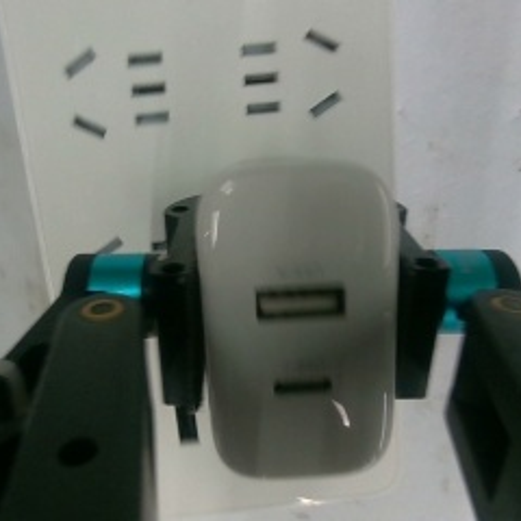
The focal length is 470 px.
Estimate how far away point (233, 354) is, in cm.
8.2
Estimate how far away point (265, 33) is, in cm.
10.4
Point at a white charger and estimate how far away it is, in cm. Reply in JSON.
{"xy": [296, 224], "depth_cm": 7.9}
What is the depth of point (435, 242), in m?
0.146
